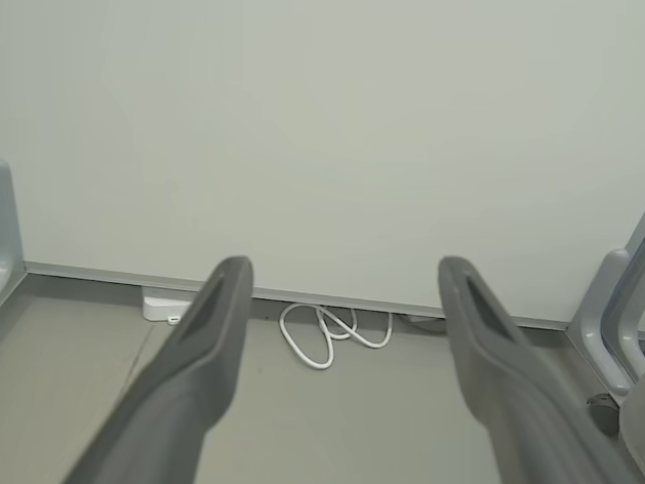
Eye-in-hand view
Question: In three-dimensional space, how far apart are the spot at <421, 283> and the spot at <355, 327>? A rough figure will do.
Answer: From the spot at <421, 283> to the spot at <355, 327> it is 15cm.

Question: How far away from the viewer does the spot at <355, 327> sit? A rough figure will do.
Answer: Seen from the camera, the spot at <355, 327> lies at a depth of 88cm.

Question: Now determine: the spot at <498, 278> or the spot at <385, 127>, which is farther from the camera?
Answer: When the spot at <498, 278> and the spot at <385, 127> are compared by camera distance, the farther is the spot at <498, 278>.

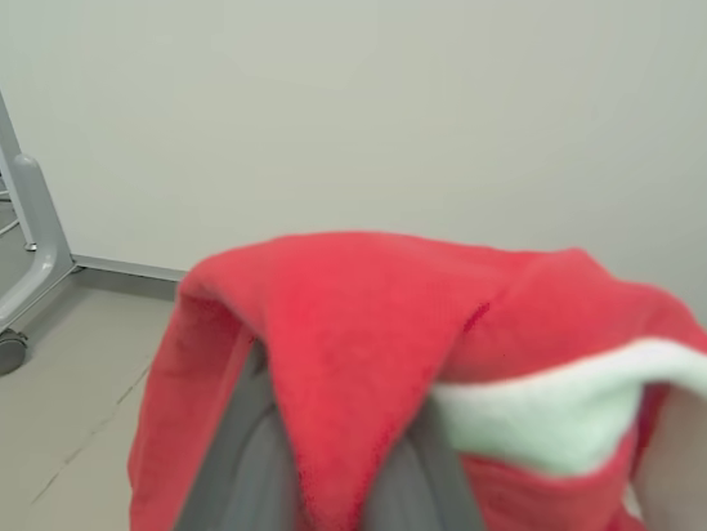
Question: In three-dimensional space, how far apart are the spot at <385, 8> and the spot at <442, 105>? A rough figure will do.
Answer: From the spot at <385, 8> to the spot at <442, 105> it is 11cm.

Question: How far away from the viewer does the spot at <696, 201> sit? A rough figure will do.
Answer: Seen from the camera, the spot at <696, 201> lies at a depth of 63cm.

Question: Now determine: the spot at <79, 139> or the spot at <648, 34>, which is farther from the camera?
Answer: When the spot at <79, 139> and the spot at <648, 34> are compared by camera distance, the farther is the spot at <79, 139>.

